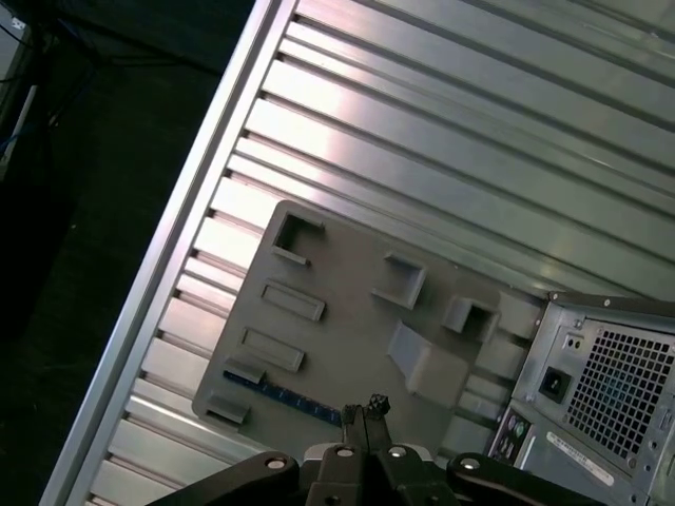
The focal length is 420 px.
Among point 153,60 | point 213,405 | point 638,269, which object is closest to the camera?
point 213,405

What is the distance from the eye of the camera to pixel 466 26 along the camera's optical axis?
15.06 inches

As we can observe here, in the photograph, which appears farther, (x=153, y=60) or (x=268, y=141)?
(x=153, y=60)

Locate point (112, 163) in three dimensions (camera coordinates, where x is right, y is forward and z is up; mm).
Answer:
(-654, 1213, 278)

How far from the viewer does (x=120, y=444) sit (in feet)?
1.22

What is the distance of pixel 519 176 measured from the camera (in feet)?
1.24

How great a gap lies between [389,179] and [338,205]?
5.2 cm

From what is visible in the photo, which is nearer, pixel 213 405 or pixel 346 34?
pixel 213 405

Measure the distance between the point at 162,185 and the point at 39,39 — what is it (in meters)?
0.45

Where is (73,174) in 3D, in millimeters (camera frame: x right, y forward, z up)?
(-771, 1214, 247)

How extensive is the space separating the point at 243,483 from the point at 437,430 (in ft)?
1.01

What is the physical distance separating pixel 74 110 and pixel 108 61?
18.6cm

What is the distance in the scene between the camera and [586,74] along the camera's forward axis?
379mm

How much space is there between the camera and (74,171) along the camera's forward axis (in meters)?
1.22

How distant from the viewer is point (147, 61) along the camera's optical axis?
3.878 feet

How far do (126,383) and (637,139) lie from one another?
20.34 inches

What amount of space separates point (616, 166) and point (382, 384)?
11.47 inches

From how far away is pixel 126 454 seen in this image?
1.222 ft

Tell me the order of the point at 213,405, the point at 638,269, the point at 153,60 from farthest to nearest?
the point at 153,60, the point at 638,269, the point at 213,405

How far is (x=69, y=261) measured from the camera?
120.3 centimetres

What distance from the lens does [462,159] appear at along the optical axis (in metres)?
0.38

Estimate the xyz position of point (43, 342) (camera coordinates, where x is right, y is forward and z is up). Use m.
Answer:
(-0.844, 1.194, -0.241)
